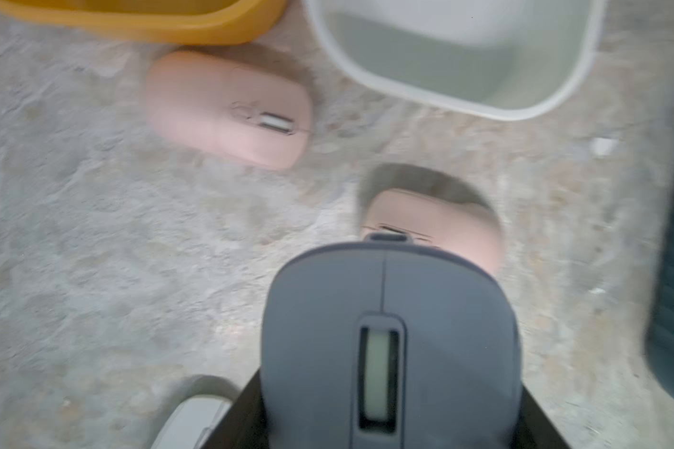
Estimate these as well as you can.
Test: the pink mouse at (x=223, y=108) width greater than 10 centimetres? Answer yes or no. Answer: No.
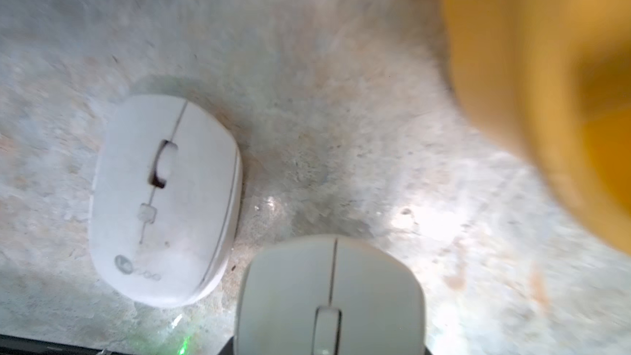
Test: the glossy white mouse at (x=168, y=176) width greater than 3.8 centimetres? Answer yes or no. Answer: Yes.
